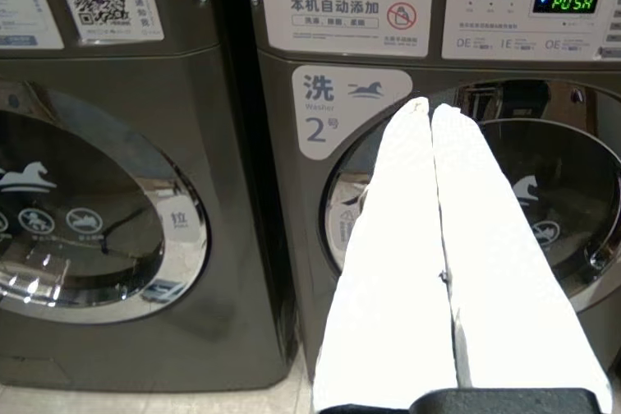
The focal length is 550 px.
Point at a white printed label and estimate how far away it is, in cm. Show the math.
Position in the image: (342, 10)
Endpoints: (264, 5), (429, 14)
Size in pixels = sqrt((429 - 264)^2 + (14 - 5)^2) = 165 px
Actual size ≈ 18.8 cm
Depth = focal length * actual size / size in pixels = 550 * 18.8 / 165 = 62.7 cm
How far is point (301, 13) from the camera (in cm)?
61.6
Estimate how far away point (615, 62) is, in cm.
64.8
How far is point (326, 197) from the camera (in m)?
0.808
